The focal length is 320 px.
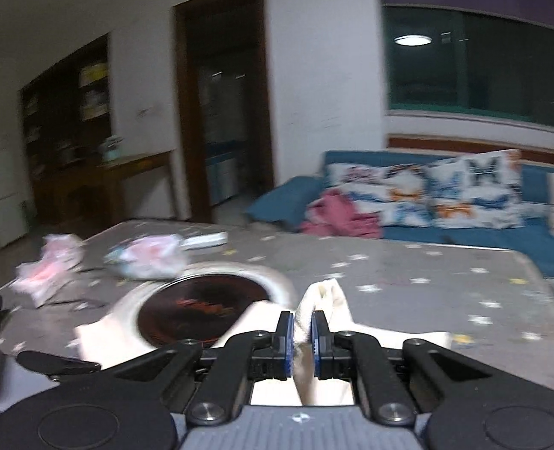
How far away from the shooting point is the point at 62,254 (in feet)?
2.15

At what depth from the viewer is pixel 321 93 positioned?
205.1 cm

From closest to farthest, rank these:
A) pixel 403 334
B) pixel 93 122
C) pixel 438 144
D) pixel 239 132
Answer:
1. pixel 403 334
2. pixel 438 144
3. pixel 93 122
4. pixel 239 132

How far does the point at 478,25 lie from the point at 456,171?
160.8cm

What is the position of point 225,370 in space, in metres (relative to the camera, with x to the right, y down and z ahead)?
(-0.013, 0.036, 0.073)

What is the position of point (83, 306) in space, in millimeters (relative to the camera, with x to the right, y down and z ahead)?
(-376, 149, 515)

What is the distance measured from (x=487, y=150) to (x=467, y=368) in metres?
2.45

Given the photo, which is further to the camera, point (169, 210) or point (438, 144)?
point (169, 210)

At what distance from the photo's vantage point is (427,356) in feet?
0.24

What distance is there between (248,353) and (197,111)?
2.85 meters

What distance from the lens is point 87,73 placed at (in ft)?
9.02

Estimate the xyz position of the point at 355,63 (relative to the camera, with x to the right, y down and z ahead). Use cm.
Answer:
(51.1, -109.7, 190.2)

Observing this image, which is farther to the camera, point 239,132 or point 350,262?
point 239,132

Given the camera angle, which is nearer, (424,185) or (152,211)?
(424,185)

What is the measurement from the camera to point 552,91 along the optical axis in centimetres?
184.6

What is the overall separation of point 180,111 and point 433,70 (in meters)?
2.17

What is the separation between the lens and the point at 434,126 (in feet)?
7.09

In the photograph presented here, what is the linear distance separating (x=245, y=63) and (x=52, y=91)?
2564 millimetres

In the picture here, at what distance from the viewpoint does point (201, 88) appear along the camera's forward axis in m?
2.63

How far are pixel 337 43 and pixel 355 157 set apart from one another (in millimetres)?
822

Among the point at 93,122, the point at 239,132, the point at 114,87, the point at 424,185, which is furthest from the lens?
the point at 239,132

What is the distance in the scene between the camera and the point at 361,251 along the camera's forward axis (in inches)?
25.80

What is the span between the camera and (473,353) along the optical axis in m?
0.33
